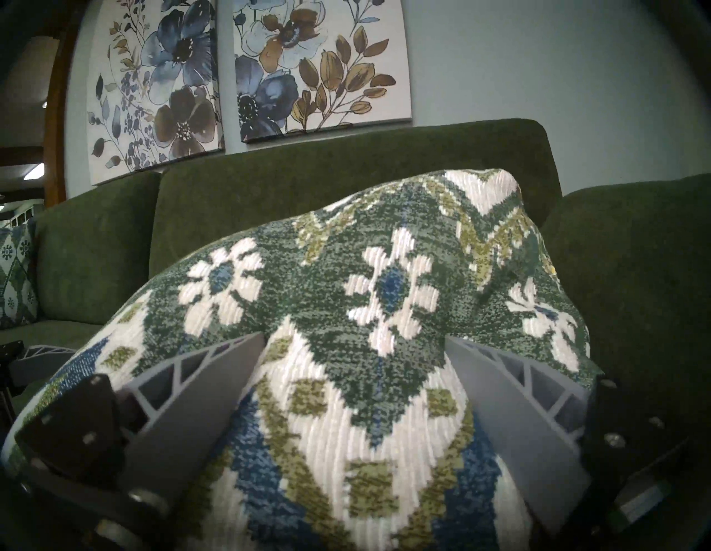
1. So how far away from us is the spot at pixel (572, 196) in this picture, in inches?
14.3 in.
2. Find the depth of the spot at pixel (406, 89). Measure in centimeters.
82.2 cm.
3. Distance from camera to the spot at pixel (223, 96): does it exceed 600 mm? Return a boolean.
True
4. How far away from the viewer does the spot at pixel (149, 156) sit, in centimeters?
102.5 cm.
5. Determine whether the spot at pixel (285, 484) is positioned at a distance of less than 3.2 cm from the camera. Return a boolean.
False
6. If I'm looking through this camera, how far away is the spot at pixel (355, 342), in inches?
3.7 in.
